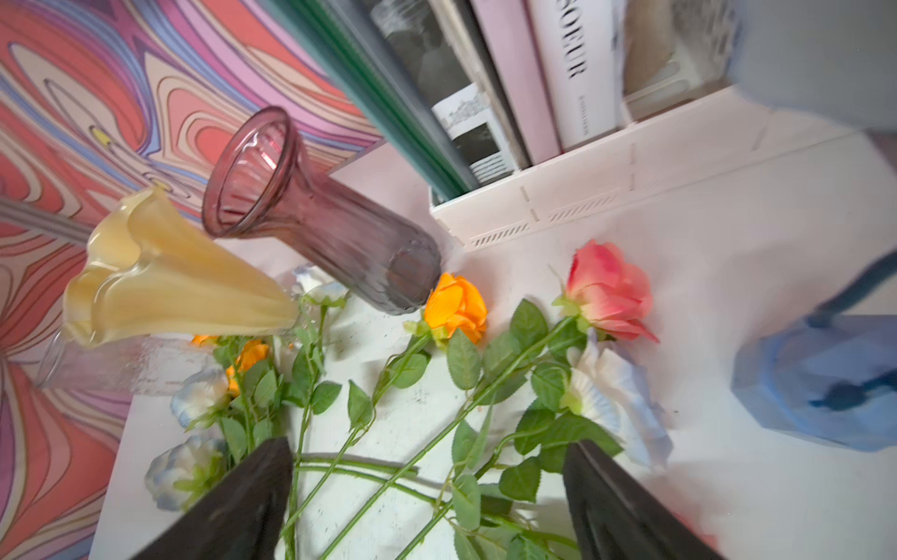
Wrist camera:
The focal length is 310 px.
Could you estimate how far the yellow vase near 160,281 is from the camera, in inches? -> Close to 10.7 inches.
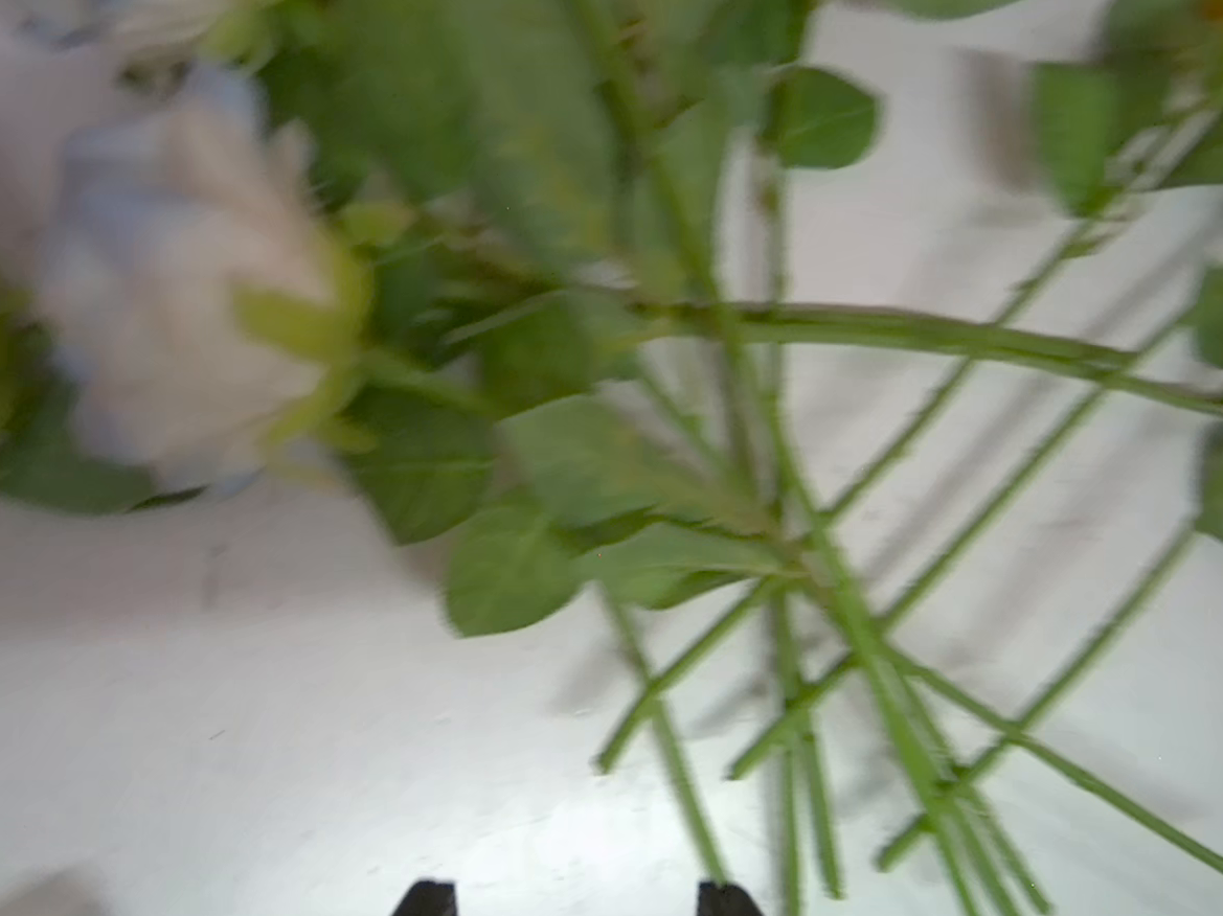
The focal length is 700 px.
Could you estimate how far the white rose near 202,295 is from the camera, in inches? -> Close to 5.2 inches.
